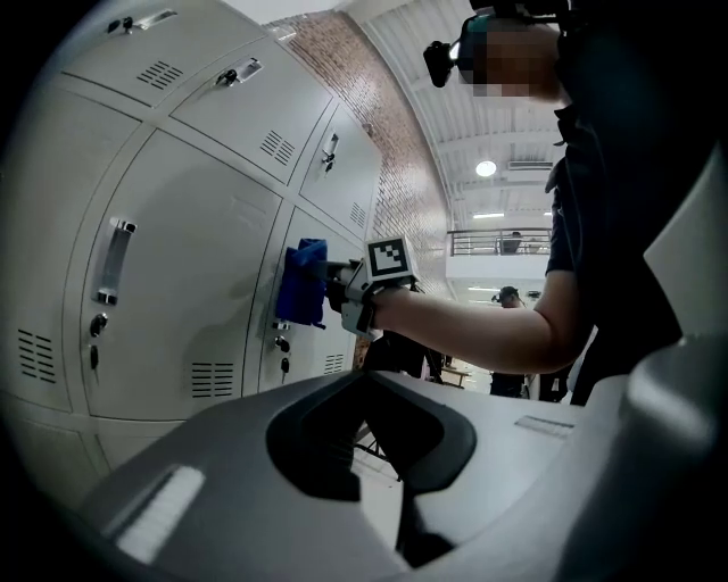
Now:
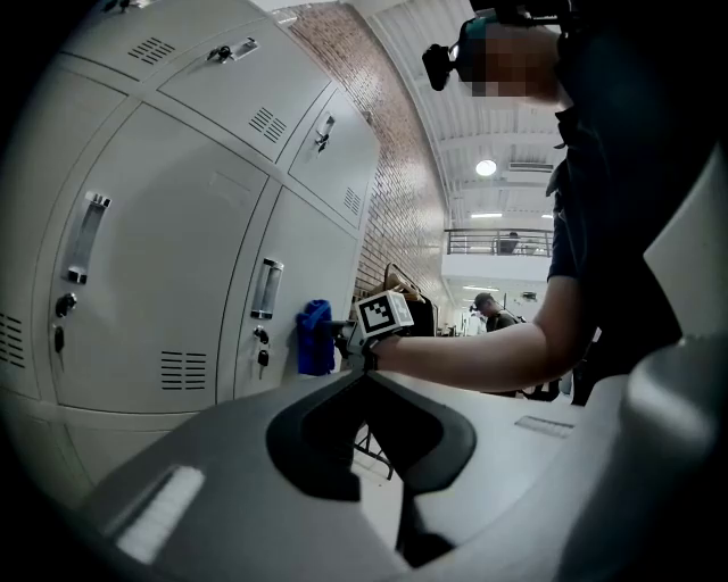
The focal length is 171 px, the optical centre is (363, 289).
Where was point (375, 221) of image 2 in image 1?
[379, 228]
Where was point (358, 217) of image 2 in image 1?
[364, 230]
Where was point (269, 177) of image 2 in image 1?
[282, 199]
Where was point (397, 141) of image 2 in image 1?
[397, 147]
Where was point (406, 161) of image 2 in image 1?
[407, 167]
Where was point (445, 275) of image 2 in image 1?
[449, 277]
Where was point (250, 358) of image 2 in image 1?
[273, 366]
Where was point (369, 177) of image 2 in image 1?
[372, 188]
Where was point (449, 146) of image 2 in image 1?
[449, 148]
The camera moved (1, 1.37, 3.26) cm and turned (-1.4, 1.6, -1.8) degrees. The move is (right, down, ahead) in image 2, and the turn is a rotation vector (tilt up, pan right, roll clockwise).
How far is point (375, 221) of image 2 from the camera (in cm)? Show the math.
Match in image 1: (379, 228)
Lens distortion: small
Corrected for the turn = (379, 228) rotated by (1.4, -1.6, 1.8) degrees = (376, 224)
Disparity in y = 224 - 221 = 3 px, too small to triangulate
Depth by eye: about 145.9 cm
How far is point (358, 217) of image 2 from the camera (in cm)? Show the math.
Match in image 1: (364, 230)
Lens distortion: small
Corrected for the turn = (364, 230) rotated by (1.4, -1.6, 1.8) degrees = (361, 225)
Disparity in y = 225 - 217 = 8 px, too small to triangulate
Depth by eye: about 50.4 cm
